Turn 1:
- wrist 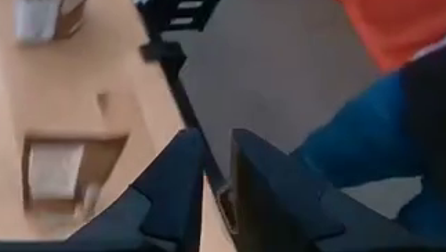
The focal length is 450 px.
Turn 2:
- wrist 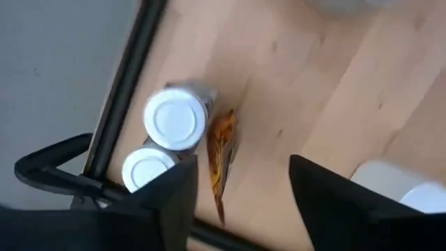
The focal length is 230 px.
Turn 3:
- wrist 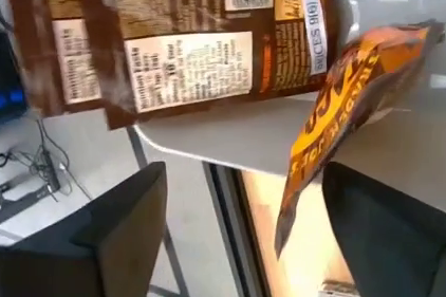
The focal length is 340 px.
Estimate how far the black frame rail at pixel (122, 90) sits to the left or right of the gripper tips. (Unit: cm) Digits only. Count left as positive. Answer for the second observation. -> +12.0
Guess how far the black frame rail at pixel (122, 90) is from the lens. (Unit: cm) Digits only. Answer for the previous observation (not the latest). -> 24.1
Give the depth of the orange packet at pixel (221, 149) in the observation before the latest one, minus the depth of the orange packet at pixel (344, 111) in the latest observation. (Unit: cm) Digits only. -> 7.1
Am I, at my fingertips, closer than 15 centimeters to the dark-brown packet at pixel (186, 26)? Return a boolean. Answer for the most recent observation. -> true
